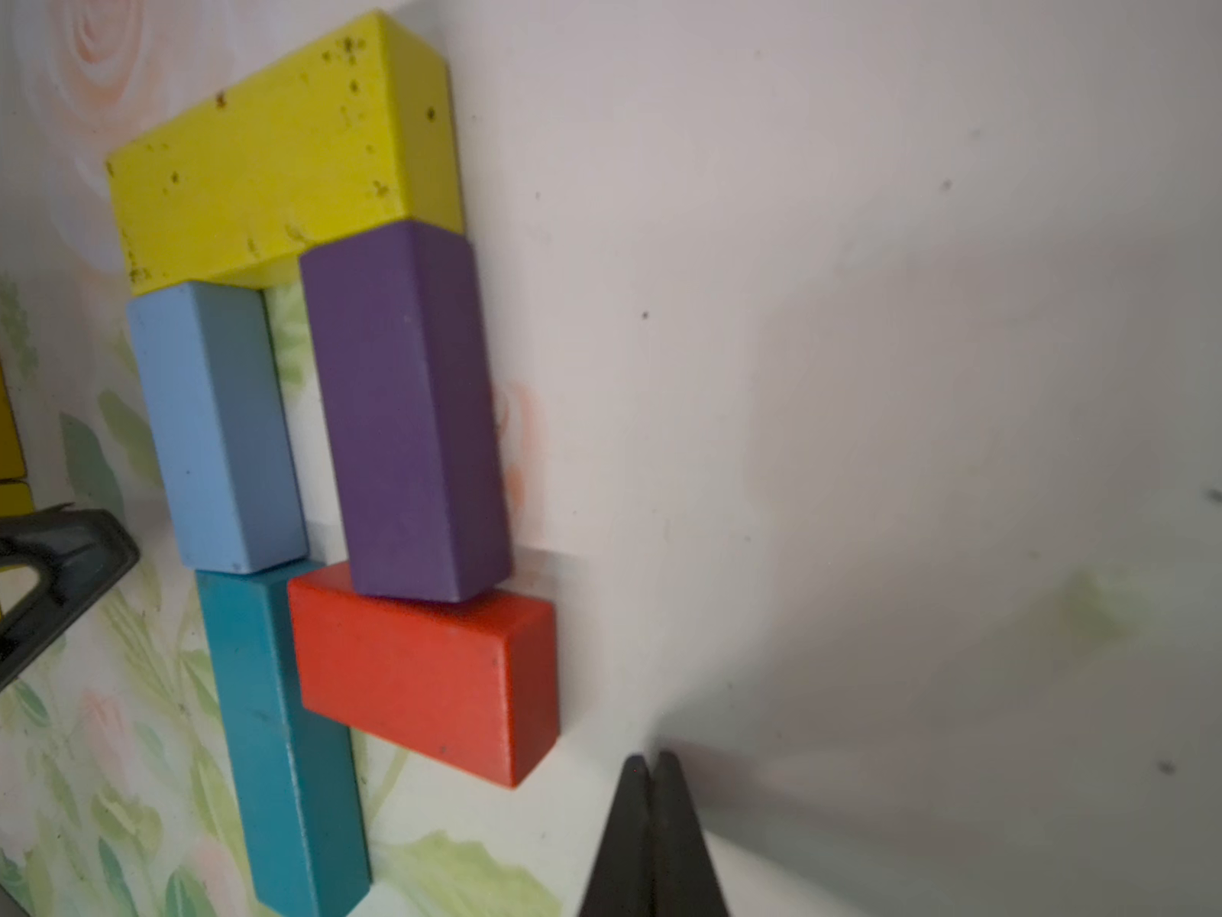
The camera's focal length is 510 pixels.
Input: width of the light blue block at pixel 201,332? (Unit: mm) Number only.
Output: 33
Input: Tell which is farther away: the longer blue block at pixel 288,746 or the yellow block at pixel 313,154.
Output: longer blue block
